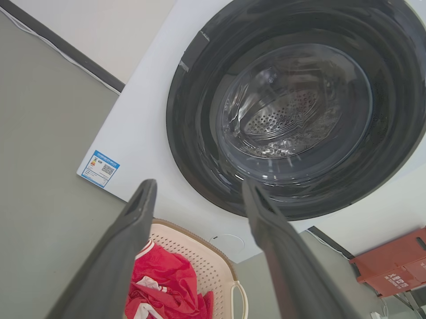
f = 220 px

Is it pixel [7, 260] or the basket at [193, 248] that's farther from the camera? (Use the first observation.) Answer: I think the basket at [193, 248].
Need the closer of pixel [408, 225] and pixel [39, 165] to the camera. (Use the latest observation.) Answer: Pixel [39, 165] is closer to the camera.
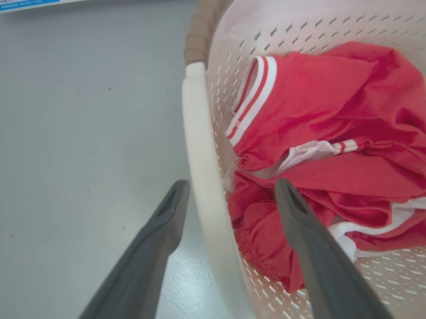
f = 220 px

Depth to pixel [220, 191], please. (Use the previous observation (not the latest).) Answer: Close to 0.585 m.
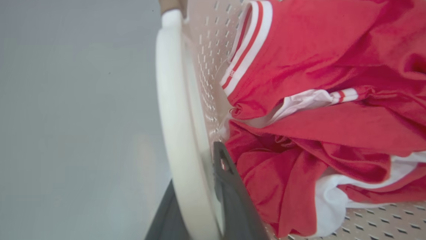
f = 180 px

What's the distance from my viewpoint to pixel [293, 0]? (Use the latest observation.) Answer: Roughly 0.148 m from the viewpoint.
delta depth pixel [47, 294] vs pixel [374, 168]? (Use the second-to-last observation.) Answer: By about 0.062 m.
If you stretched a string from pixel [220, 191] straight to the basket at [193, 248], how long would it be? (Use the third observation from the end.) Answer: About 0.175 m.
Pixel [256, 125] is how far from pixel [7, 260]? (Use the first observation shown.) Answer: That's roughly 0.612 m.
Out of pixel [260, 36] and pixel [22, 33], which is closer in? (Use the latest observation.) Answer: It's pixel [260, 36].
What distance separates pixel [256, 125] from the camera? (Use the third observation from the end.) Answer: It's roughly 0.549 m from the lens.
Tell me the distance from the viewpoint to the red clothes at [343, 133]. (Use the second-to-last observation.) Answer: The red clothes at [343, 133] sits about 0.191 m away.
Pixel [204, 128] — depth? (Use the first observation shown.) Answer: Approximately 0.514 m.
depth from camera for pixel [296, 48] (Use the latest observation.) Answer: 0.149 m or so.
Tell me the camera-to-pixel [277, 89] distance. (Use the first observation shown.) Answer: 0.486 m.
